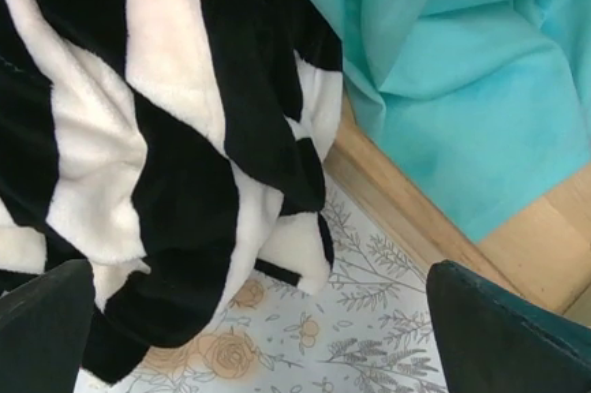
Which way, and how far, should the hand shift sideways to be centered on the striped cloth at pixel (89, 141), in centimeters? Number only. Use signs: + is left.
+9.1
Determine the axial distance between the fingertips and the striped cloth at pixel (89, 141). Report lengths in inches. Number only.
5.6
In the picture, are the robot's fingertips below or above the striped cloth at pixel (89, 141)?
below
